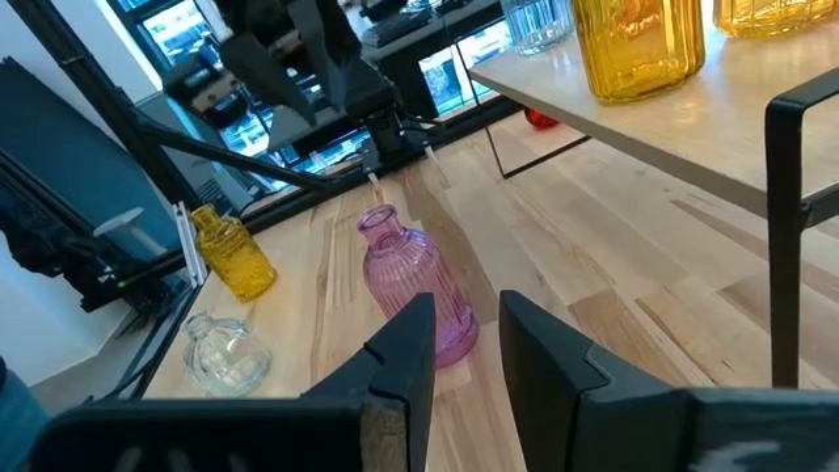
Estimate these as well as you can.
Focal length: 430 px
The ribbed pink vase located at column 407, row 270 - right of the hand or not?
No.
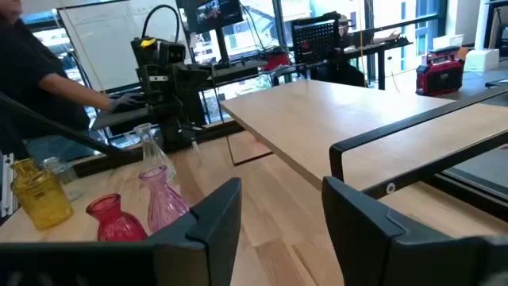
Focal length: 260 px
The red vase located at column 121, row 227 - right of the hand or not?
No.
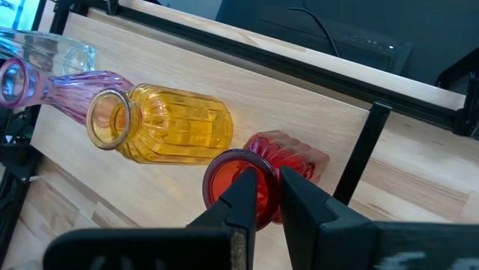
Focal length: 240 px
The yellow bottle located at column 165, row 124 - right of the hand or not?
No.
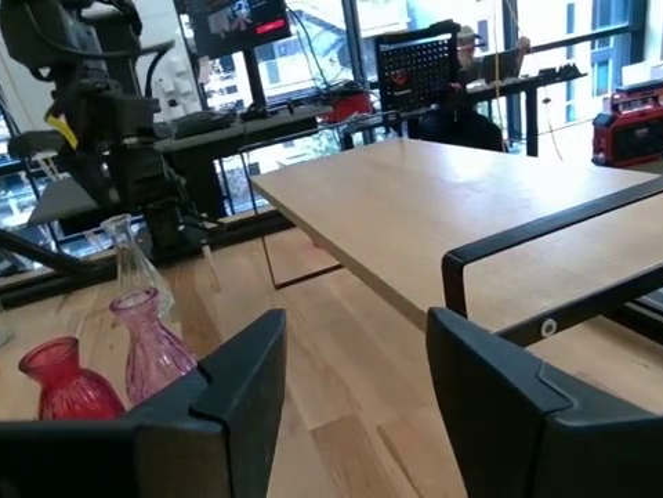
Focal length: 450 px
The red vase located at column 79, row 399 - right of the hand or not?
No.
